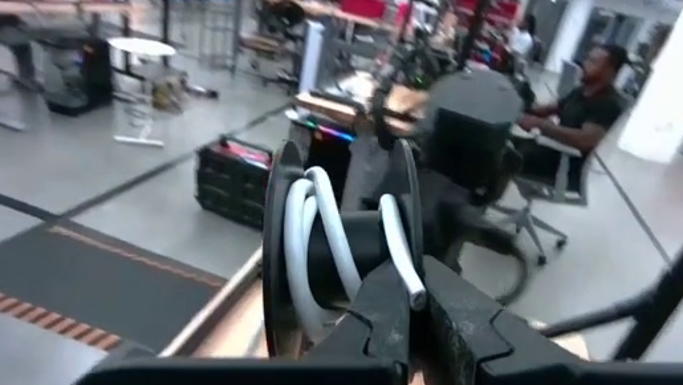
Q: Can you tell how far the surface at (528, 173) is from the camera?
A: 2.51 m
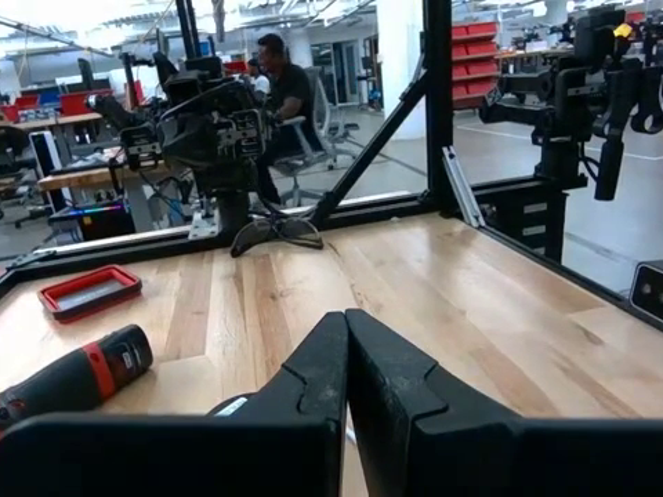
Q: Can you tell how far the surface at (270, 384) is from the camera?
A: 0.07 m
